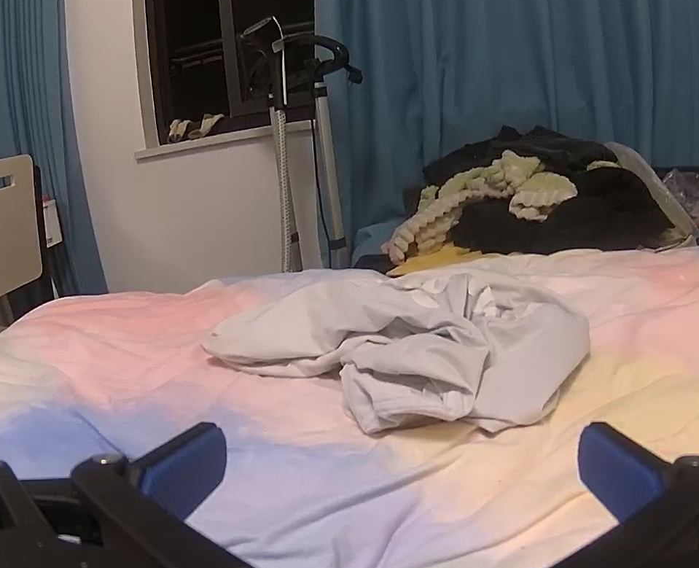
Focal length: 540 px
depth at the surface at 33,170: 1.27 m.
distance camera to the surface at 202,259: 1.89 m.
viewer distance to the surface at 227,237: 1.86 m.
